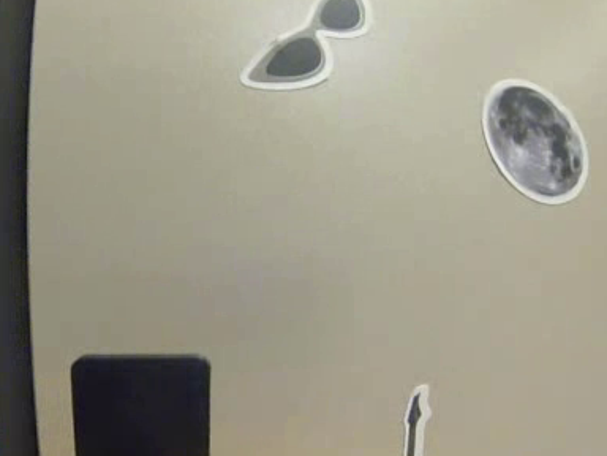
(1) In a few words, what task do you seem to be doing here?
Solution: Unclear; just facing a stickered surface
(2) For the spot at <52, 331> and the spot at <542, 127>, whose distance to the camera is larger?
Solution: The spot at <542, 127>.
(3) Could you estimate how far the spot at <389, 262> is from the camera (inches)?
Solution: 5.8 inches.
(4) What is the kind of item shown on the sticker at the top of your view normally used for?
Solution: Sunglasses are normally worn to shield the eyes from bright sunlight.
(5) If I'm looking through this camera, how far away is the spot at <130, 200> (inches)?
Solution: 5.4 inches.
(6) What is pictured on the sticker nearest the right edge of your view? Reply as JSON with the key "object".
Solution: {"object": "moon"}
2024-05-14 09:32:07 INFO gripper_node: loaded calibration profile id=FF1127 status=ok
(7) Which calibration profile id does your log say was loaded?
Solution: FF1127
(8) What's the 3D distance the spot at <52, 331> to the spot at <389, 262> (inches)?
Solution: 3.8 inches.
